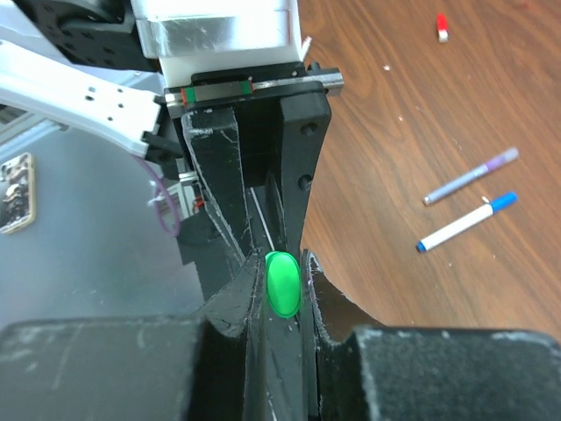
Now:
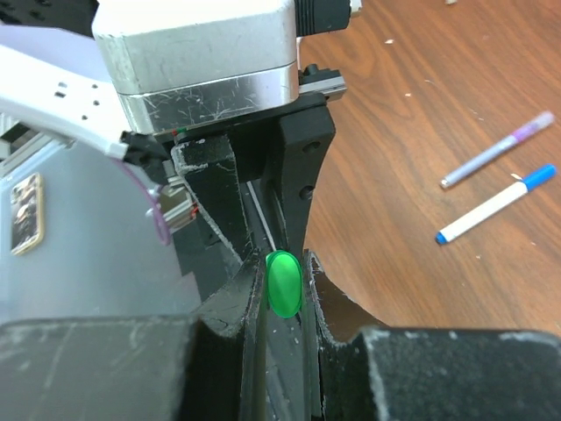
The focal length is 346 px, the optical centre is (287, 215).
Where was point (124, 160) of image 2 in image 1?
[146, 158]
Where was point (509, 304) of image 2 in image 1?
[472, 305]
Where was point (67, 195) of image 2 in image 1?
[61, 178]
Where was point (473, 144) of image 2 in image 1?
[453, 168]
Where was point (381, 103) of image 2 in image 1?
[377, 123]
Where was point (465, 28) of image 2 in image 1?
[452, 65]
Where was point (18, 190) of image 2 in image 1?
[7, 168]
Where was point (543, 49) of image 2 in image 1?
[514, 94]
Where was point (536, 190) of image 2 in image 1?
[500, 213]
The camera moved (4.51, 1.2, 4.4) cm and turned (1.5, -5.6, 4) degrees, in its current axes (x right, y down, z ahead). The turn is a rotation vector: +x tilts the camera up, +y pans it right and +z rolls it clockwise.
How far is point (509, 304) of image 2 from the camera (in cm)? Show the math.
In image 1: (472, 305)
Lens distortion: small
Without the rotation = (472, 305) rotated by (-1.5, 5.6, -4) degrees = (526, 305)
Disparity in x = 526 − 509 = 17 px
Pixels from centre = 526 − 287 = 239 px
Depth = (focal length × move right − pixels from centre × move ahead) ÷ disparity = (346 × 4.51 − 239 × 4.4) ÷ 17 = (1560.46 − 1051.6) ÷ 17 = 508.86 ÷ 17 = 29.9 cm
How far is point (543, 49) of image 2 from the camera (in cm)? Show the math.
In image 1: (514, 94)
Lens distortion: small
Without the rotation = (514, 94) rotated by (-1.5, 5.6, -4) degrees = (554, 78)
Disparity in y = 78 − 49 = 29 px
Pixels from centre = 78 − 215 = -137 px
Depth = (focal length × move down − pixels from centre × move ahead) ÷ disparity = (346 × 1.2 − (-137) × 4.4) ÷ 29 = (415.2 − (-602.8)) ÷ 29 = 1018 ÷ 29 = 35.1 cm
